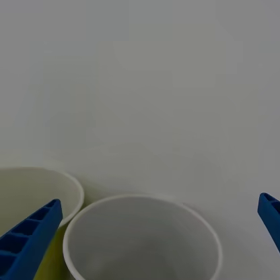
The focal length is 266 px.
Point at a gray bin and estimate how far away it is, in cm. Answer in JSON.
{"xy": [139, 274], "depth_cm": 46.9}
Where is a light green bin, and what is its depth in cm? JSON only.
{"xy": [36, 194], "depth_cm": 48.6}
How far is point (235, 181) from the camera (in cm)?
41.3
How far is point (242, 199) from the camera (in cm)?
41.8
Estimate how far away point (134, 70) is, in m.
0.409
